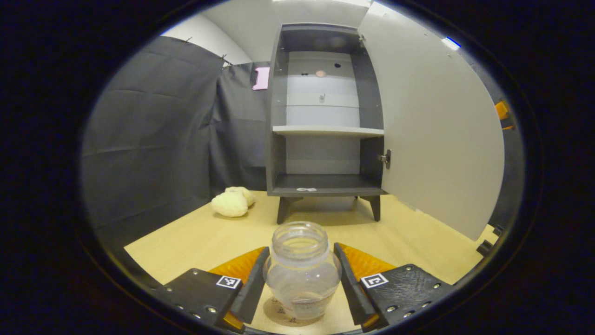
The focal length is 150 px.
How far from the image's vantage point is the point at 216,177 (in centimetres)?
110.7

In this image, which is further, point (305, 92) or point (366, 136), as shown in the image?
point (305, 92)

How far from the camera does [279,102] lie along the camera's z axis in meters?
0.510

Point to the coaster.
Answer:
(279, 314)

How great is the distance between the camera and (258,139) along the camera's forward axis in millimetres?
1089

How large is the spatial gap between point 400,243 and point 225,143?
1.271m

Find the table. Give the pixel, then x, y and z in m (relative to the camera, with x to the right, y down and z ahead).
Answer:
[195, 237], at (-0.318, 0.240, 0.337)

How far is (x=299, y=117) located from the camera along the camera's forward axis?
0.700 meters

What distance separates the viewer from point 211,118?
1.055m

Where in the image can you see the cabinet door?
(437, 135)

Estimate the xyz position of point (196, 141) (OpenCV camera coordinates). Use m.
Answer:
(-0.762, -0.240, 0.916)

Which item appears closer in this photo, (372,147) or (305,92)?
(372,147)

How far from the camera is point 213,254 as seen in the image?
0.279 metres

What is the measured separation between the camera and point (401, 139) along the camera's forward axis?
1.047 ft

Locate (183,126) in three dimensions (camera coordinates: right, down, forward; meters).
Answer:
(-0.806, -0.344, 0.782)

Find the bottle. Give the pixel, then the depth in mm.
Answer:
[302, 272], 84 mm

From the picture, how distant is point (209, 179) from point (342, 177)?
1000mm

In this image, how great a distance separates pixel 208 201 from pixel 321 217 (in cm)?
93.6

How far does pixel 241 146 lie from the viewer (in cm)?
109.0

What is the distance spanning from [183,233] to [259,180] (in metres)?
0.816

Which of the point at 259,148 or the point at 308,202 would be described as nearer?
the point at 308,202
